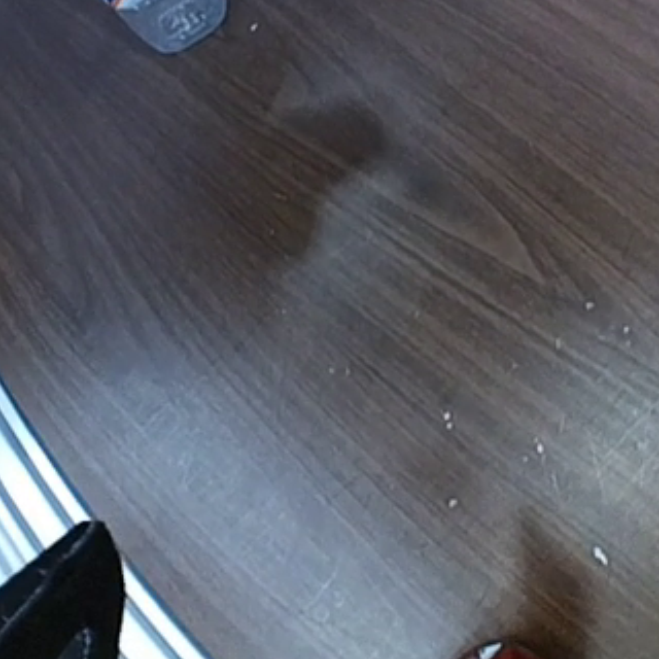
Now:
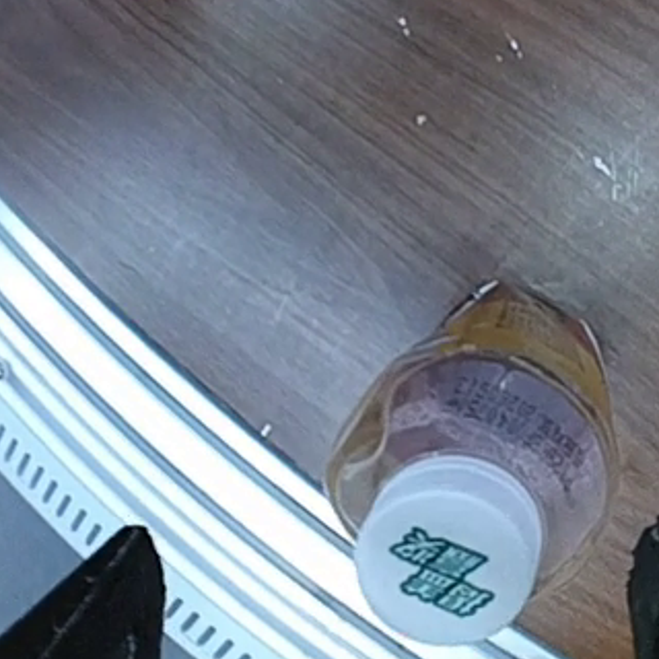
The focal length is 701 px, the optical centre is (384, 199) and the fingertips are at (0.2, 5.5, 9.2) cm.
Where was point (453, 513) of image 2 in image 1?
out of view
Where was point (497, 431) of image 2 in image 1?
out of view
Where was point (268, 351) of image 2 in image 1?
out of view
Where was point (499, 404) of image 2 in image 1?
out of view
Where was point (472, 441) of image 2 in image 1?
out of view
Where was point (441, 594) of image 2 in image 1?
out of view
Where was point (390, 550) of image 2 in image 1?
out of view
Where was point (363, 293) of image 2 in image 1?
[386, 635]
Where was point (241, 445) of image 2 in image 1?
out of view
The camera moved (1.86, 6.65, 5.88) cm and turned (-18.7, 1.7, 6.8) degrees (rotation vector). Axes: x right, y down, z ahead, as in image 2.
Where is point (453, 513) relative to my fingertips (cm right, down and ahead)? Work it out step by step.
In image 1: out of view, so can't triangulate
Depth ≈ 9.6 cm
Right of the camera ≈ 1.0 cm
Down from the camera ≈ 4.6 cm
From the fingertips = (right, down, depth) - fingertips = (1.0, 4.6, 9.6) - (0.2, 5.5, 9.2) = (0.8, -0.9, 0.4) cm
Is that point where the fingertips would close? maybe
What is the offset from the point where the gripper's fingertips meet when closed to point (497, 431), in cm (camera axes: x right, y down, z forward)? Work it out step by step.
In image 1: out of view, so can't triangulate
Depth ≈ 11.4 cm
Right of the camera = (x - centre x) · depth / focal length = (497 - 384) · 11.4 / 701 = 1.8 cm
Down from the camera = (y - centre y) · depth / focal length = (431 - 199) · 11.4 / 701 = 3.8 cm
From the fingertips = (right, down, depth) - fingertips = (1.8, 3.8, 11.4) - (0.2, 5.5, 9.2) = (1.6, -1.7, 2.2) cm
Is that point where the fingertips would close? no
